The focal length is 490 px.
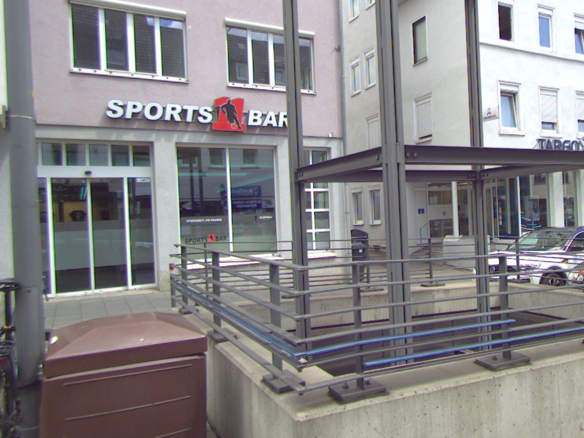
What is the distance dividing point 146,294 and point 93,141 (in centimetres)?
351

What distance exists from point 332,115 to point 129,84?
5046 mm

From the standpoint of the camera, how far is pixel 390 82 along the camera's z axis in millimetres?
3204

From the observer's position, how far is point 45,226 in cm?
1115

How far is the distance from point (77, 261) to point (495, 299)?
9.00m

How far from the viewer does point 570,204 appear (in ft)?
57.7

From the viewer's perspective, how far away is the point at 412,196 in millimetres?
19408

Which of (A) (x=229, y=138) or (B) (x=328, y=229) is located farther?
(B) (x=328, y=229)

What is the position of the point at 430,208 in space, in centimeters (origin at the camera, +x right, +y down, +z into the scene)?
(577, -41, 1976)

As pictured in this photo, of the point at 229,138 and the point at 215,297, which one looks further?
the point at 229,138

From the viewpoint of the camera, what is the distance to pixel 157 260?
38.2 ft

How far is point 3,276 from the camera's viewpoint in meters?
3.13

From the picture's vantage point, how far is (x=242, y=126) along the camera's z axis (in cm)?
1234

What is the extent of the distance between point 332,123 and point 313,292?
481cm

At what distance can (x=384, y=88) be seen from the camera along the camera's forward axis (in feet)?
10.5

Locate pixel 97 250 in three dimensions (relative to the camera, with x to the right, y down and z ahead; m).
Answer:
(-4.28, 0.66, 11.65)

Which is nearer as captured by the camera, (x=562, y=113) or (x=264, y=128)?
(x=264, y=128)

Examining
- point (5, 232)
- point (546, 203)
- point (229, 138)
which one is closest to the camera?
point (5, 232)

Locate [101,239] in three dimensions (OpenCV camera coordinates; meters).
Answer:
(-4.19, 0.44, 11.68)

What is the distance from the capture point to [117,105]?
11.2 metres

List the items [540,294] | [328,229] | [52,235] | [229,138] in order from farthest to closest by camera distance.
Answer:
[328,229] → [229,138] → [52,235] → [540,294]

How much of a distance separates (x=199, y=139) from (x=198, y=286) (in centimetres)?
334

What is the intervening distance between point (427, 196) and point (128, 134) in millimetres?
12487
